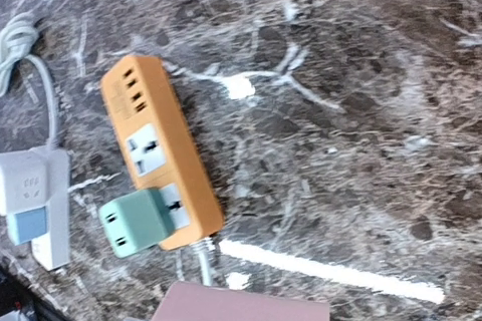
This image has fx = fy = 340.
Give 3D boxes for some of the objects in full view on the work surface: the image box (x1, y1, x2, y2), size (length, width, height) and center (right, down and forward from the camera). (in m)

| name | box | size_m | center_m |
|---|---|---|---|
| orange power strip | [101, 55, 224, 250] | [0.156, 0.053, 0.031] | [-0.064, -0.011, 0.274] |

